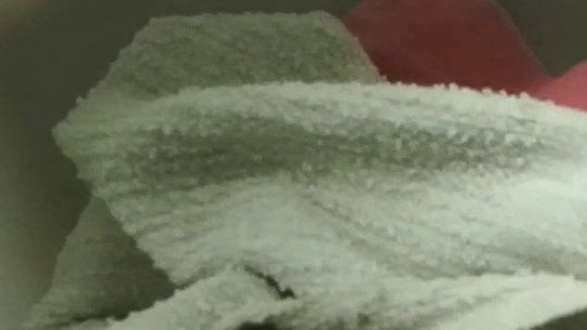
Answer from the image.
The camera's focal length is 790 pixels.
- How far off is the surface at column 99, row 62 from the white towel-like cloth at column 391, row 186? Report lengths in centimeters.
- 9.1cm
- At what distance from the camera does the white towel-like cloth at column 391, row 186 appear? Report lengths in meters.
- 0.166m
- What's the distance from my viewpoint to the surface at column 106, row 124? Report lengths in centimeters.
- 18.1cm
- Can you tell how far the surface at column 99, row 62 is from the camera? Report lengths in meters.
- 0.215m
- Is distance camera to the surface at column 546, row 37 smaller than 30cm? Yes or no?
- yes
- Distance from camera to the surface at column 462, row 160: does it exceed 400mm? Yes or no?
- no
